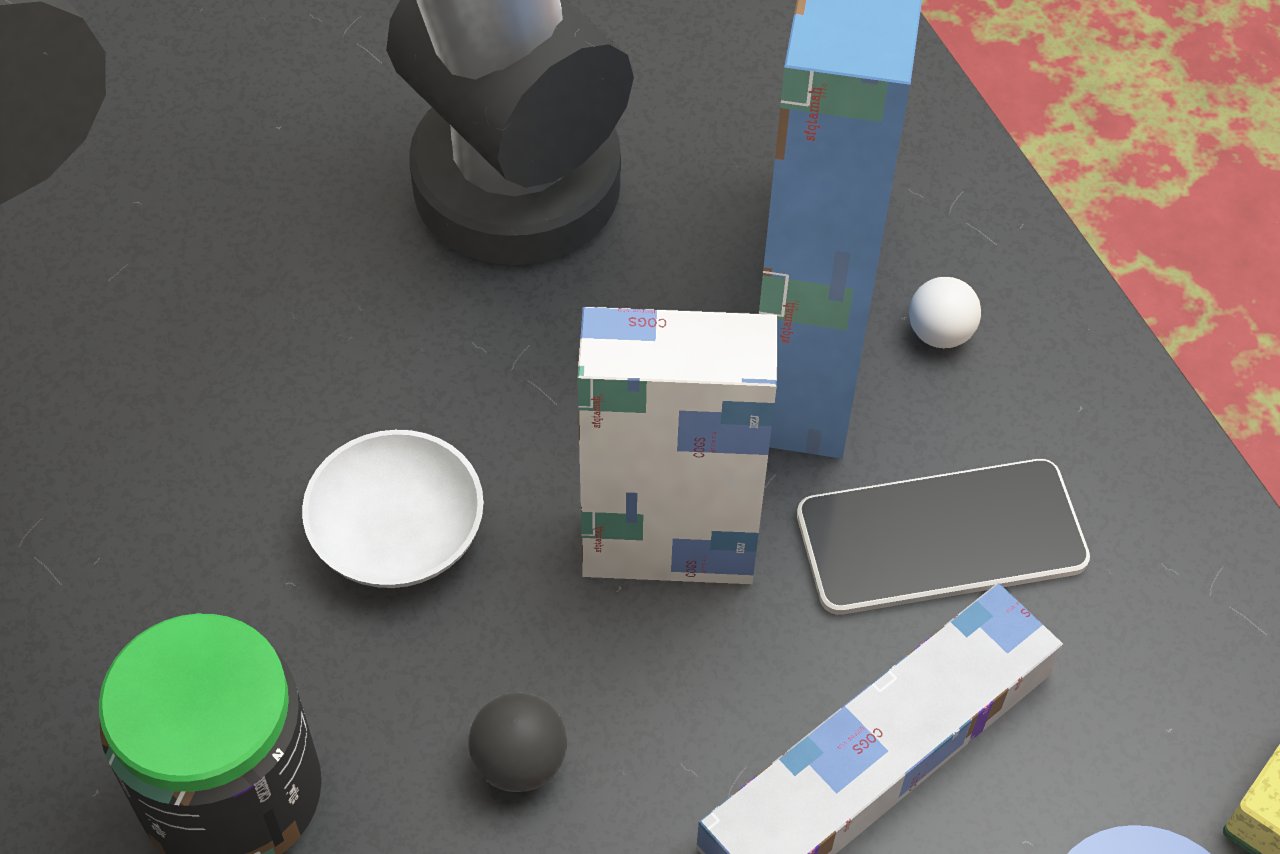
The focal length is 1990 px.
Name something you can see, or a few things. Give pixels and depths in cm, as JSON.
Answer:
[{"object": "jar", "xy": [210, 738], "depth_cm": 87.0}, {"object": "phone", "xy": [941, 536], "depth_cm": 104.8}]

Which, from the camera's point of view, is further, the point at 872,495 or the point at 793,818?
the point at 872,495

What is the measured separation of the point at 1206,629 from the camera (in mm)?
1029

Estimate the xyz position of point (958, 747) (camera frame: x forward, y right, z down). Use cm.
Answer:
(98.3, 15.7, 15.8)

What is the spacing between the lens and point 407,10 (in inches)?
42.45

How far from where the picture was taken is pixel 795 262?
94.9 centimetres

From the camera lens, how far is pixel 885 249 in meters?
1.163

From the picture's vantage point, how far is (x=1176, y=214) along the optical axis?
7.484 ft

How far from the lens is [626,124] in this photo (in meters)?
1.214

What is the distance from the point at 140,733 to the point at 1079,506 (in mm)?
504

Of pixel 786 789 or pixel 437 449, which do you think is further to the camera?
pixel 437 449

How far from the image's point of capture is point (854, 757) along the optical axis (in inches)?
37.36

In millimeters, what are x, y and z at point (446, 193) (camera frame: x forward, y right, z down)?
(1137, -110, -133)

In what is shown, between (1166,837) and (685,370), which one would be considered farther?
(1166,837)

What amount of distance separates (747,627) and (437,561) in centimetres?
16.4

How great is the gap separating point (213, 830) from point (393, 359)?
314 mm

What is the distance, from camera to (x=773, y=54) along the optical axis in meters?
1.247

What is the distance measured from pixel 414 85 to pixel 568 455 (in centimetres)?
22.3
